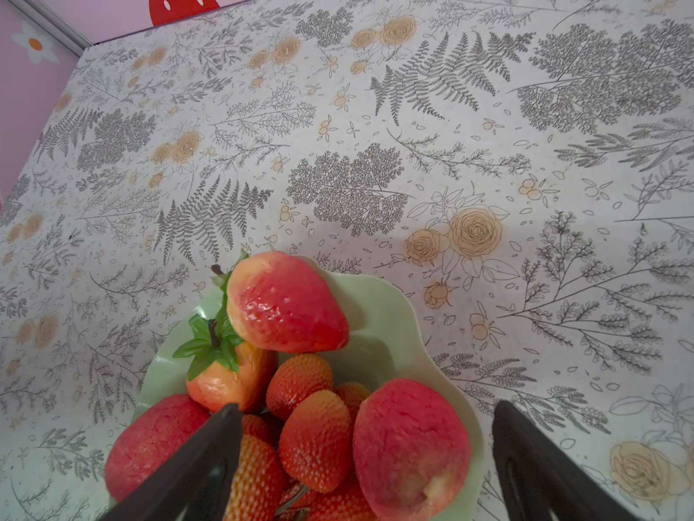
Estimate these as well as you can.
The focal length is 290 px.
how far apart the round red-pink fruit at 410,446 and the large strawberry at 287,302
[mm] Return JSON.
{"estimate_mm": 87}

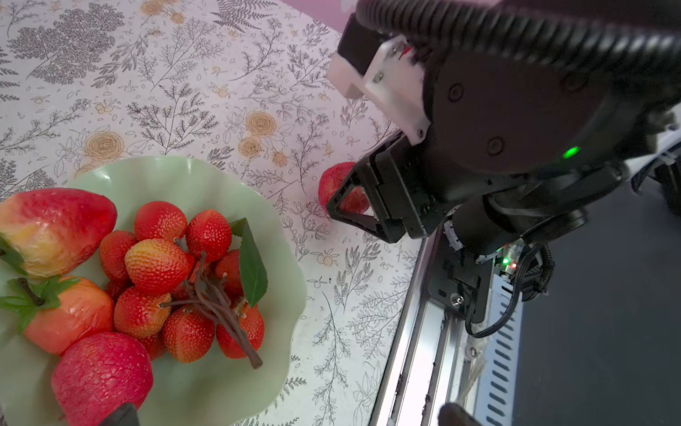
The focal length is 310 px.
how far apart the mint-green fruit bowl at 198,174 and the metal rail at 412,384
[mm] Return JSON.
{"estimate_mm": 272}

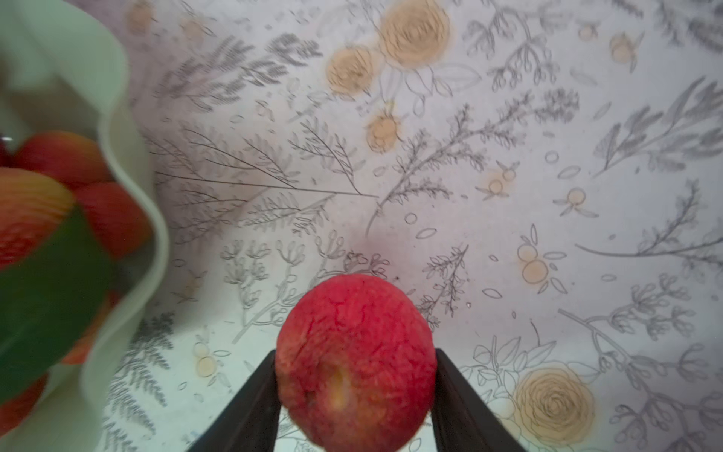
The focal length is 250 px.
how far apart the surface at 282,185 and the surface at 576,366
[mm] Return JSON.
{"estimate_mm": 182}

